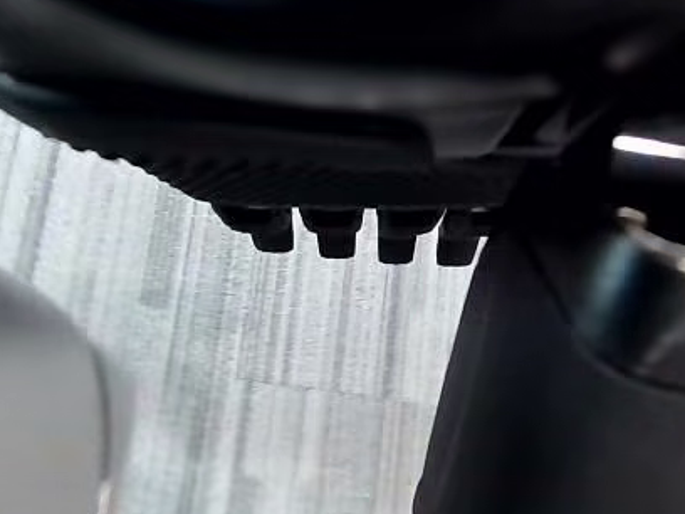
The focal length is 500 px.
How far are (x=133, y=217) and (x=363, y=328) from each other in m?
0.294

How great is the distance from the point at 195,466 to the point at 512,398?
1.836 feet

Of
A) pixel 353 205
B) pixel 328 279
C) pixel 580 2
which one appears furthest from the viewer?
pixel 328 279

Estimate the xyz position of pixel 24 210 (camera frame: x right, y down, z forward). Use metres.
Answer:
(-0.321, -0.044, 0.540)

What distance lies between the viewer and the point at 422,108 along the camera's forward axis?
46mm

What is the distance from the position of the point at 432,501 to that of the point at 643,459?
26 millimetres

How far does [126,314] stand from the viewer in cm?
54.9

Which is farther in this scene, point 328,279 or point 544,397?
point 328,279

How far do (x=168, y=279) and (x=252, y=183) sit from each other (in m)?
0.543

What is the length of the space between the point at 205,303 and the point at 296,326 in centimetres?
10.8

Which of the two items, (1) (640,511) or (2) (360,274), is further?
(2) (360,274)

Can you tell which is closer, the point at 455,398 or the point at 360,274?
the point at 455,398

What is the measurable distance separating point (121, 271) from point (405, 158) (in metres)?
0.561

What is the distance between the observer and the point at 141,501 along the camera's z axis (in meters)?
0.508

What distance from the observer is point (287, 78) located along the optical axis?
0.149 ft

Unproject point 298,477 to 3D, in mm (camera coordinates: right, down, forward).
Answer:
(-54, 261, 565)

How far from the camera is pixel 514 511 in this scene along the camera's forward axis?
49 millimetres

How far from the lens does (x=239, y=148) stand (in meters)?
0.052

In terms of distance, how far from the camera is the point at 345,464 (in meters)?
0.586

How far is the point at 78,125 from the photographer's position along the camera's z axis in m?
0.050

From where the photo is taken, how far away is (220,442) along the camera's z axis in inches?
21.57

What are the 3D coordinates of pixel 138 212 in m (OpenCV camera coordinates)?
(-0.223, -0.046, 0.577)

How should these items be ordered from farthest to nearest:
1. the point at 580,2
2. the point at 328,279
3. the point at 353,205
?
the point at 328,279, the point at 353,205, the point at 580,2
